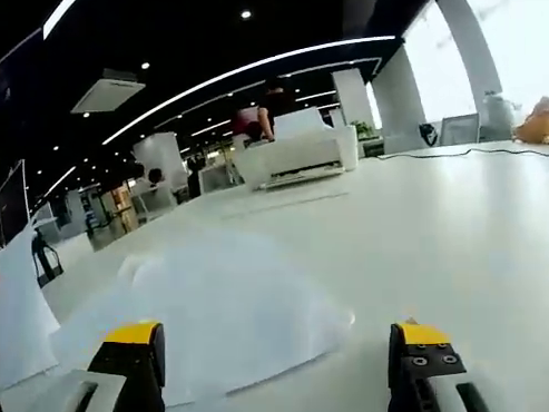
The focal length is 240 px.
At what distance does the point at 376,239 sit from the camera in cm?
23.4

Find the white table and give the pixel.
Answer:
(499, 251)

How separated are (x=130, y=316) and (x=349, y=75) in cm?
615.8

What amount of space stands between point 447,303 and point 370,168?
2.100ft

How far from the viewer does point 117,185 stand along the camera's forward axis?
412.3 cm

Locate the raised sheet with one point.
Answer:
(8, 317)

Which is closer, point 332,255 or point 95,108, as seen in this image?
point 332,255

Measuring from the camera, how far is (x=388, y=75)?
452.2 cm

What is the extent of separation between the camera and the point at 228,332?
15.1cm

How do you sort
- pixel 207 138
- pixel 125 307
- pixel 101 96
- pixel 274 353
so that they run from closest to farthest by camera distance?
pixel 274 353, pixel 125 307, pixel 101 96, pixel 207 138

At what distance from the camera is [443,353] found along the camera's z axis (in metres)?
0.059

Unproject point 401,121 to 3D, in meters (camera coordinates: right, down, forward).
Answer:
(2.899, -1.978, 4.594)

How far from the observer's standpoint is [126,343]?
0.234 ft

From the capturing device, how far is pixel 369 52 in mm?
4107

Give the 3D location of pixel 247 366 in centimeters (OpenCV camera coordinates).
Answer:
(-1.6, 9.5, 11.5)

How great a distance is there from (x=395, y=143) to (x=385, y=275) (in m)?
2.836

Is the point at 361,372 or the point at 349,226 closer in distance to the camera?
the point at 361,372

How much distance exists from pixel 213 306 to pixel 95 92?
3481mm

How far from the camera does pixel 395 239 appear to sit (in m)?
0.220
